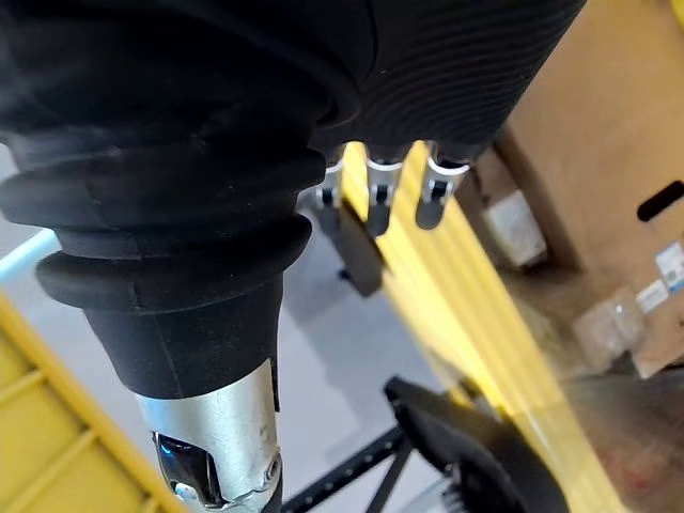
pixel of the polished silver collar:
column 219, row 444
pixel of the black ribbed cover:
column 192, row 149
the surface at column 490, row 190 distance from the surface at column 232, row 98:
46.8cm
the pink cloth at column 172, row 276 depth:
not in this picture
